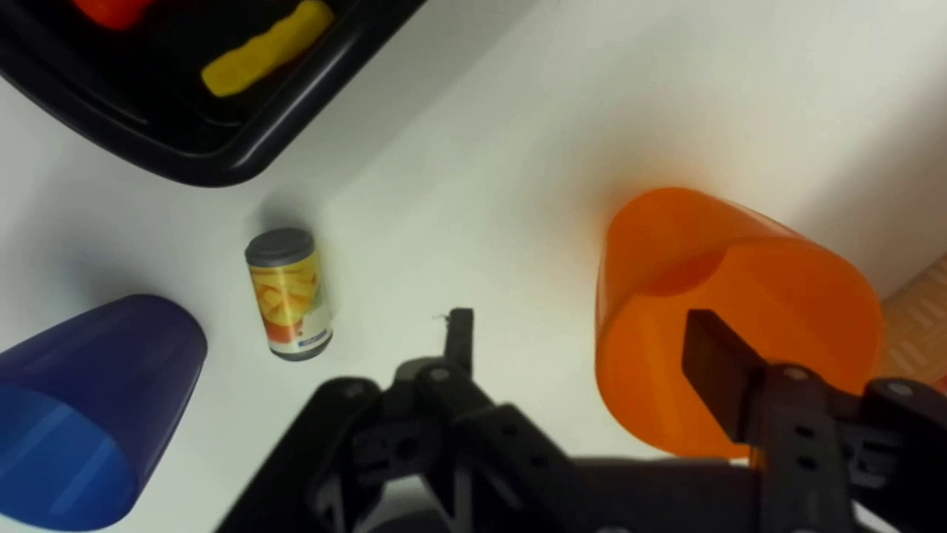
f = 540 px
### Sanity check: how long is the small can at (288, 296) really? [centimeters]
5.7 centimeters

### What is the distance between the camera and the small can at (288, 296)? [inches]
8.7 inches

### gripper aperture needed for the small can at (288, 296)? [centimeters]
2.6 centimeters

